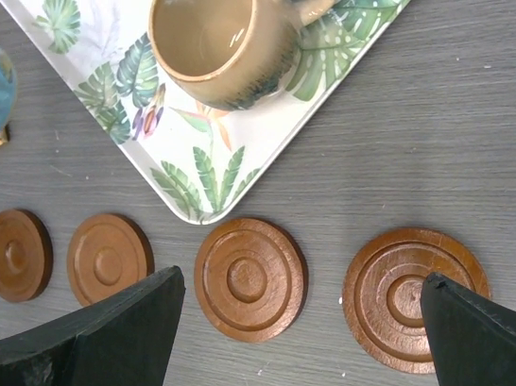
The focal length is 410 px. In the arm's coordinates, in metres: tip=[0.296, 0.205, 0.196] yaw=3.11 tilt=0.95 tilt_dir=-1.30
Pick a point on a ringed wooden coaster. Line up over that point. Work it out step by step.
Ringed wooden coaster: pixel (411, 252)
Going straight down, the gripper lands at: (391, 258)
Error right in the image ≈ 0.015 m
Error up in the image ≈ 0.004 m
Image right, in the arm's axes = (cos(yaw), sin(yaw)) = (cos(3.11), sin(3.11)) = (-1.000, 0.032)
Image up, in the arm's axes = (-sin(yaw), cos(yaw)) = (-0.032, -1.000)
Move = error right × image right + error up × image up = 0.015 × (-1.000, 0.032) + 0.004 × (-0.032, -1.000) = (-0.015, -0.004) m
New position = tip + move = (0.296, 0.205) + (-0.015, -0.004) = (0.281, 0.201) m
Distance to move = √((-0.015)² + (-0.004)²) = 0.016 m
Lined up to begin with (within 0.02 m)? 0.016 < 0.02, so yes
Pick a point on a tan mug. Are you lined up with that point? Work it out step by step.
Tan mug: pixel (225, 41)
Going straight down, the gripper lands at: (391, 258)
Error right in the image ≈ -0.131 m
Error up in the image ≈ 0.177 m
Image right, in the arm's axes = (cos(yaw), sin(yaw)) = (cos(3.11), sin(3.11)) = (-1.000, 0.032)
Image up, in the arm's axes = (-sin(yaw), cos(yaw)) = (-0.032, -1.000)
Move = error right × image right + error up × image up = -0.131 × (-1.000, 0.032) + 0.177 × (-0.032, -1.000) = (0.125, -0.181) m
New position = tip + move = (0.296, 0.205) + (0.125, -0.181) = (0.421, 0.024) m
Distance to move = √(0.125² + (-0.181)²) = 0.220 m
Lined up (within 0.02 m)? 0.220 ≥ 0.02, so no
